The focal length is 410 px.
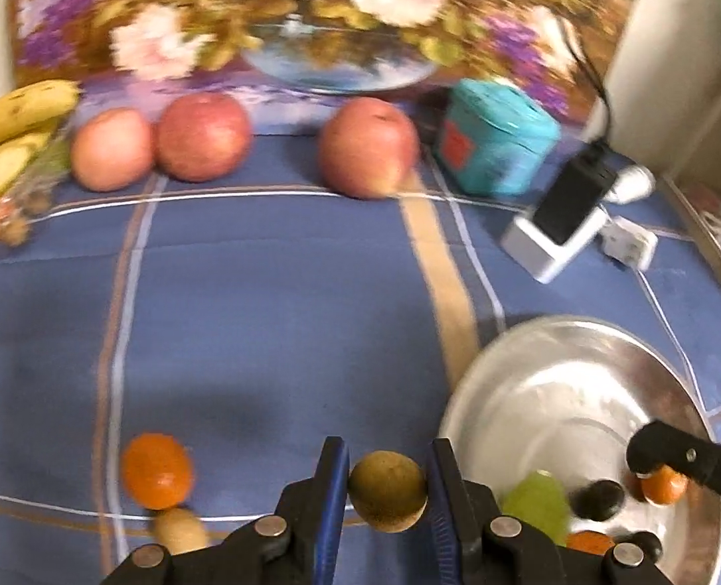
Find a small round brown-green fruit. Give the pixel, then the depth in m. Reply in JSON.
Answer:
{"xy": [388, 492], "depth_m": 0.107}

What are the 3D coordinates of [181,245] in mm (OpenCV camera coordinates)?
(-121, -34, 256)

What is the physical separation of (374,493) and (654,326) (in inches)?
12.69

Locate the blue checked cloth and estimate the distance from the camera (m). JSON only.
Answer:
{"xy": [255, 324], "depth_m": 0.230}

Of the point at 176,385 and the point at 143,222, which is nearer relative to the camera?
the point at 176,385

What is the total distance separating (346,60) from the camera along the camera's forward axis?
12.24 inches

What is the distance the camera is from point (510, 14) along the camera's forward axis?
290 mm

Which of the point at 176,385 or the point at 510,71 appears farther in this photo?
the point at 510,71

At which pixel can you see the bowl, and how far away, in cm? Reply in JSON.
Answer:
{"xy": [542, 365], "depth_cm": 23.6}

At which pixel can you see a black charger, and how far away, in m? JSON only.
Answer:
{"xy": [560, 213], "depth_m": 0.268}

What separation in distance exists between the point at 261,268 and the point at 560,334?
19.4 cm

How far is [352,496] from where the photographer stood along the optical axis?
111mm

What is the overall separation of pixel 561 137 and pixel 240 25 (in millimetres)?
344

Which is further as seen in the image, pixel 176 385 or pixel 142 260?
pixel 142 260

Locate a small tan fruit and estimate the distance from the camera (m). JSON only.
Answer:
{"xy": [182, 530], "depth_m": 0.144}

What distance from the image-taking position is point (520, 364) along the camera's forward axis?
22.7cm

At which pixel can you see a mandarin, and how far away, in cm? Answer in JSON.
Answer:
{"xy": [157, 469], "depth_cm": 15.1}

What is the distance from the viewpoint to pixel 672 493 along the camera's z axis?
7.02 inches

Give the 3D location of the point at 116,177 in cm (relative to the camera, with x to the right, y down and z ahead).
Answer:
(-18.8, -9.4, 26.6)

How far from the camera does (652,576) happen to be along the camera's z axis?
0.04 meters

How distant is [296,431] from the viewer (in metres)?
0.20

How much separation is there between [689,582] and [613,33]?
0.49 meters

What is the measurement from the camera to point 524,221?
29.4 centimetres
